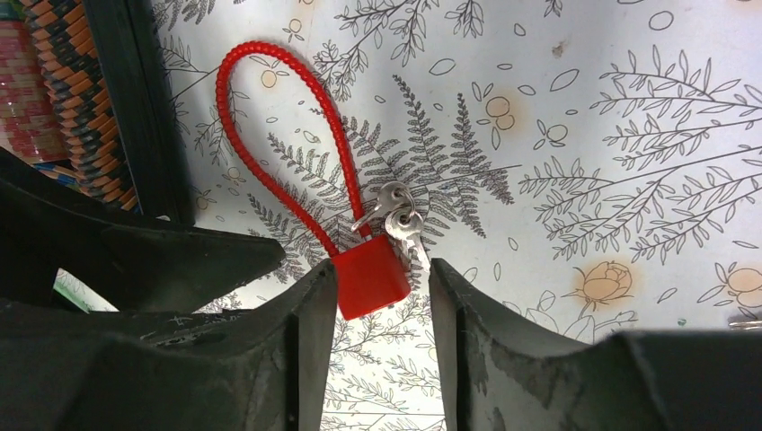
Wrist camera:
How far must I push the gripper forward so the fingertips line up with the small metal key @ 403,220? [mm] About 33 mm along the axis.
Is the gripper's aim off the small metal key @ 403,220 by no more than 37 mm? Yes.
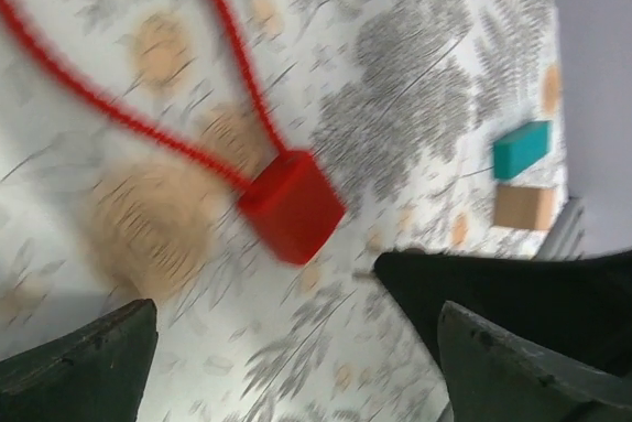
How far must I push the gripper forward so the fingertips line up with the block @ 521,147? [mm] About 183 mm along the axis.
